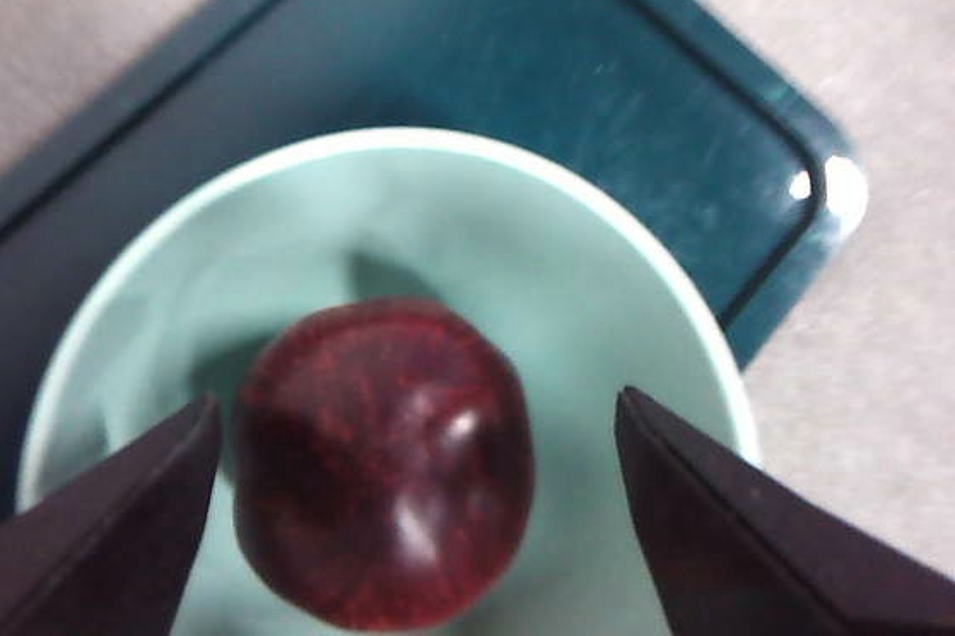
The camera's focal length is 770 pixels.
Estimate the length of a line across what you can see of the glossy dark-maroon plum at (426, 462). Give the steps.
Actual span: about 5.5 cm
Opposite edges: (236, 468), (533, 460)
Apparent span = sqrt((533 - 236)^2 + (468 - 460)^2) = 297 px
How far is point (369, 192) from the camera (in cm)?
16.1
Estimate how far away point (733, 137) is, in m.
0.214
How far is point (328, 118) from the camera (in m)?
0.203
